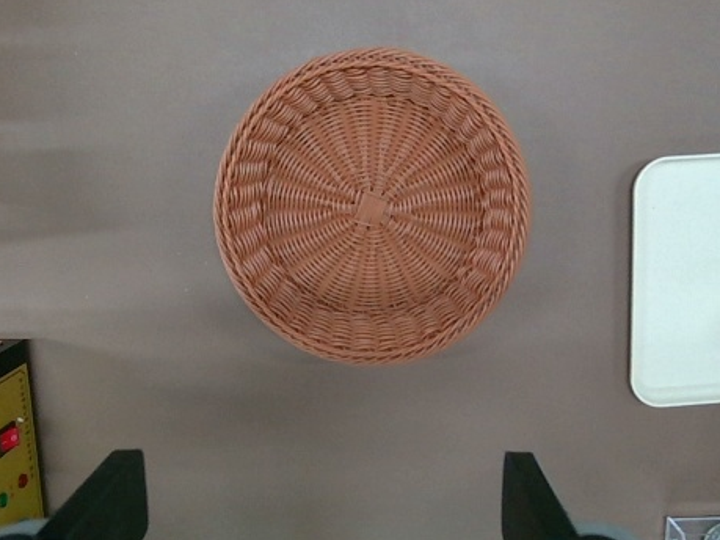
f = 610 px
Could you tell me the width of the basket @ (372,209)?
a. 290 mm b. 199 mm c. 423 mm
a
